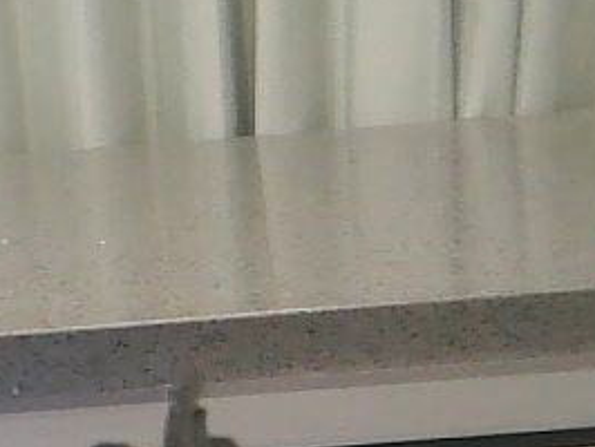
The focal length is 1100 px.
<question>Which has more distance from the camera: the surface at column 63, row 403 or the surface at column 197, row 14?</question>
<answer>surface at column 197, row 14</answer>
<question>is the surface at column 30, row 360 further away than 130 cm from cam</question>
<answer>no</answer>
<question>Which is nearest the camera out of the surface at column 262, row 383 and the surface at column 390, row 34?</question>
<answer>surface at column 262, row 383</answer>
